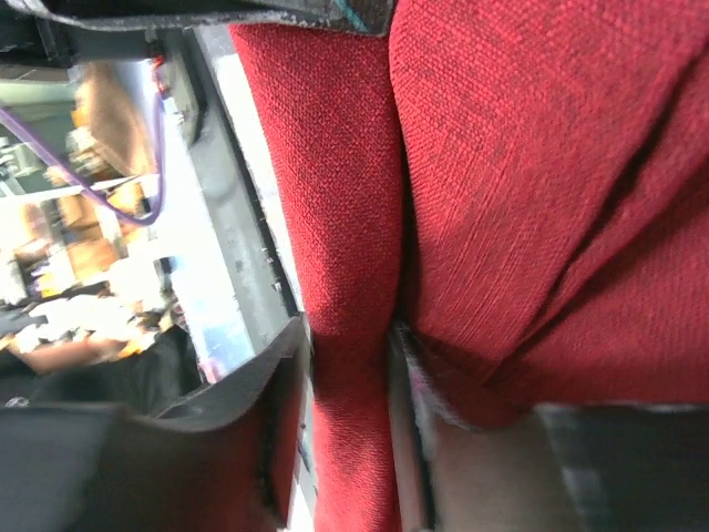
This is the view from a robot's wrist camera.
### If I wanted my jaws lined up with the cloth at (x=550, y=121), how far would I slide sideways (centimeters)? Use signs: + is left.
-4.0

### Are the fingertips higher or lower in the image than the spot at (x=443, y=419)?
higher

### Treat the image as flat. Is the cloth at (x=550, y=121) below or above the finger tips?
above

